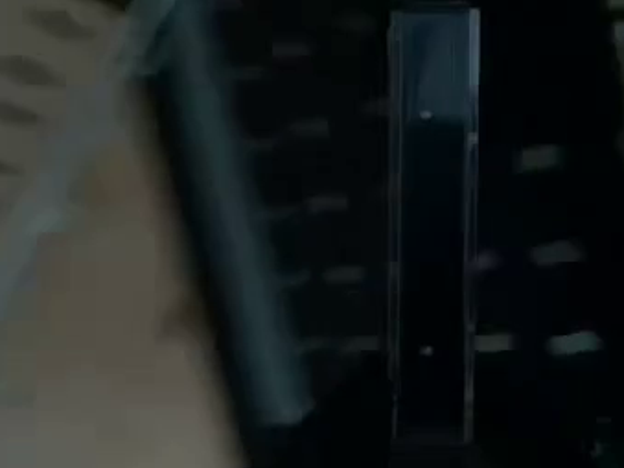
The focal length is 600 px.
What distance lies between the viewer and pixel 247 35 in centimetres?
27.4

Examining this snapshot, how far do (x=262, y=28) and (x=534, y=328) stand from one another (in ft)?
0.557

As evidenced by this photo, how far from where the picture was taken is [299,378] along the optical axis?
0.303 m

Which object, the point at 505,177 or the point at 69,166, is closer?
the point at 505,177

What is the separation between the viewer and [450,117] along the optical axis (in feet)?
0.286

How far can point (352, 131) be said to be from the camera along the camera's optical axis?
0.246 m

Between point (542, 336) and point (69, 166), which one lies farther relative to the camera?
point (69, 166)

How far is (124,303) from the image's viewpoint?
11.44 inches

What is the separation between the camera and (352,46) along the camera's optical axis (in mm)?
236

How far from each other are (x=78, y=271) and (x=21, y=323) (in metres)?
0.032

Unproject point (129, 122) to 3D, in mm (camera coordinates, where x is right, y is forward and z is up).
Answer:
(-88, 304, 54)

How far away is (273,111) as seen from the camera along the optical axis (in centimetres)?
27.4

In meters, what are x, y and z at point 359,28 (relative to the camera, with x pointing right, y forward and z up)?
(0.019, 0.233, 0.078)

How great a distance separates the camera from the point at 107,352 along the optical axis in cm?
28.2

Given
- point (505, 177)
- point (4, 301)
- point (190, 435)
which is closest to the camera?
point (505, 177)

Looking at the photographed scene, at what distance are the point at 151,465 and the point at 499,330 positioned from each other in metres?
0.180

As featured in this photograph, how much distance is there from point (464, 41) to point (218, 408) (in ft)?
0.883

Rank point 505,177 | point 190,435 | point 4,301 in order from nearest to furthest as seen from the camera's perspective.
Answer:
point 505,177 → point 4,301 → point 190,435

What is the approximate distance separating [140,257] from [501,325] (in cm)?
17.6

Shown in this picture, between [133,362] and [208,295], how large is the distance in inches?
1.92

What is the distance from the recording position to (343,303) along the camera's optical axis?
0.270 metres

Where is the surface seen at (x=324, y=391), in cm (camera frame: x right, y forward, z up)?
(0.7, 29.1, -7.8)

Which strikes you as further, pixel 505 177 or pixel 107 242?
pixel 107 242
